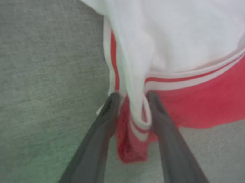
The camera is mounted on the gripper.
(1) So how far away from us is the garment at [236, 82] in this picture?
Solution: 11.1 centimeters.
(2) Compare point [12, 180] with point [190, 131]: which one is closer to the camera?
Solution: Point [12, 180].
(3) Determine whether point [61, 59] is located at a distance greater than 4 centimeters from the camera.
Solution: Yes.
